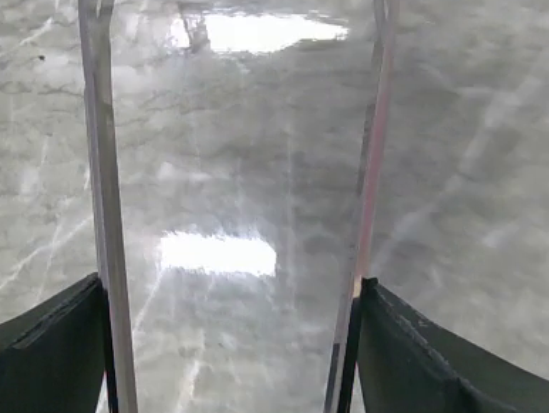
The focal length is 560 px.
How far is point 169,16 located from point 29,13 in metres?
0.063

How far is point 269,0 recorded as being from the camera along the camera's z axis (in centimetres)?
23.6

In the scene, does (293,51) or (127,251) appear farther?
(127,251)

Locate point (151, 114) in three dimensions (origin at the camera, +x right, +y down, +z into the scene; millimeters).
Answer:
(-55, -41, 250)

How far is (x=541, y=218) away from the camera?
0.826 ft

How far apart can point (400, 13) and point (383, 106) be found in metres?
0.038

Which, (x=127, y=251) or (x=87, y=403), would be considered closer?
(x=87, y=403)

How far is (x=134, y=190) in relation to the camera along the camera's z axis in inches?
10.19

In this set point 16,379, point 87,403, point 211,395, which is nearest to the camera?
point 16,379

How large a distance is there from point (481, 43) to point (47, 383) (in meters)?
0.211

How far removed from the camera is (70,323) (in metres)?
0.113

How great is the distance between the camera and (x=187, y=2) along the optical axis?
0.237 metres

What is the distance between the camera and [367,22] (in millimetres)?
236

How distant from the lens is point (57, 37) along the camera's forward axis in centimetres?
24.4

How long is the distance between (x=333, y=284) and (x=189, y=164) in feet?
0.287

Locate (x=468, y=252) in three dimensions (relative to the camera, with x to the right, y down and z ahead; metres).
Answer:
(0.089, 0.021, 0.257)

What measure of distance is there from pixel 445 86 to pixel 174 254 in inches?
5.66

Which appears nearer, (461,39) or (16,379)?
(16,379)

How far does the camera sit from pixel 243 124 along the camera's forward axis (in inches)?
9.79

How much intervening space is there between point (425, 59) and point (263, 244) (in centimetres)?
10.8

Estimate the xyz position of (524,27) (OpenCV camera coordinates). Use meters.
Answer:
(0.103, -0.073, 0.233)

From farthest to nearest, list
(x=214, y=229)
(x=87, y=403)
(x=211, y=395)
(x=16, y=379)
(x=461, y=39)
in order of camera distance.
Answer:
(x=211, y=395) > (x=214, y=229) > (x=461, y=39) > (x=87, y=403) > (x=16, y=379)

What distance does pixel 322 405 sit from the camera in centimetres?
28.0
